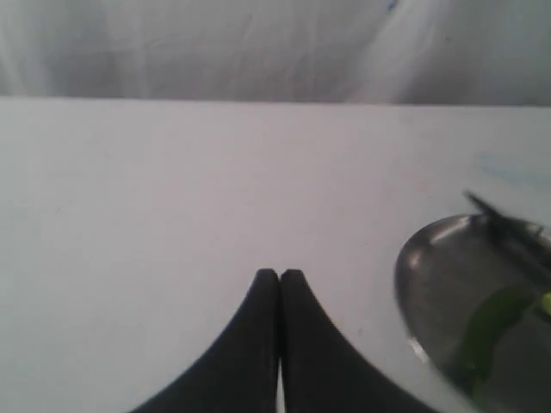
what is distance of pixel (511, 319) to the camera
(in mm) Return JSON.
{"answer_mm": 396}
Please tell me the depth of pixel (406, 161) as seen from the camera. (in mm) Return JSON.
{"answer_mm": 632}
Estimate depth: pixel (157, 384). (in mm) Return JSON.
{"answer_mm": 331}
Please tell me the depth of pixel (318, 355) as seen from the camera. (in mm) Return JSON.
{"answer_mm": 75}
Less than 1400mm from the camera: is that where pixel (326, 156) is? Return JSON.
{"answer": true}
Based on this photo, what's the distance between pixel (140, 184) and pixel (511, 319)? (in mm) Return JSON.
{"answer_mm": 437}
